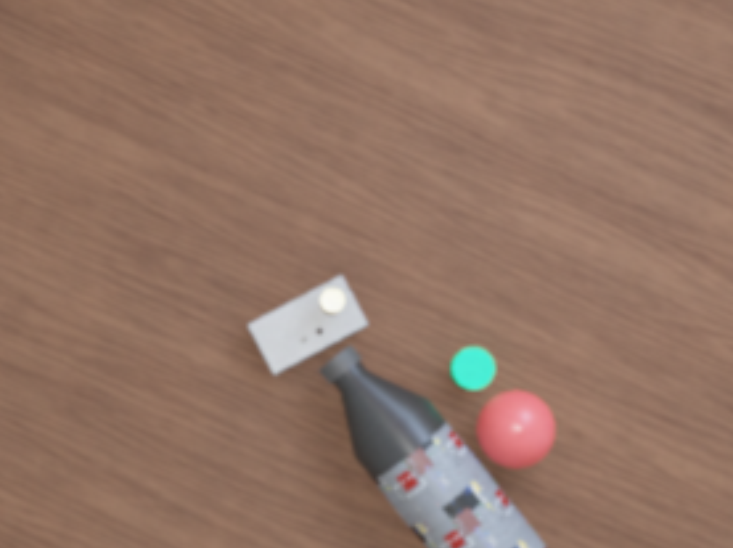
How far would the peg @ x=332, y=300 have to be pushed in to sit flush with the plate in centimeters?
2.6 centimeters
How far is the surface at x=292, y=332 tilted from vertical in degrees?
88°
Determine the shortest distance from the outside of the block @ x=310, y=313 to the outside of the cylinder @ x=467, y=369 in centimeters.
6.9 centimeters
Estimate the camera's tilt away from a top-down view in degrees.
8°
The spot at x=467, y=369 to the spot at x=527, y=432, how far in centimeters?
7.0 centimeters
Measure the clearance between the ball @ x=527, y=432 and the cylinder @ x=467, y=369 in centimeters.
1.1 centimeters
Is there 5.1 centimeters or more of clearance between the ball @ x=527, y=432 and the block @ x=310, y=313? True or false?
True
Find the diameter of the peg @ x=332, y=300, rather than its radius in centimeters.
1.6 centimeters
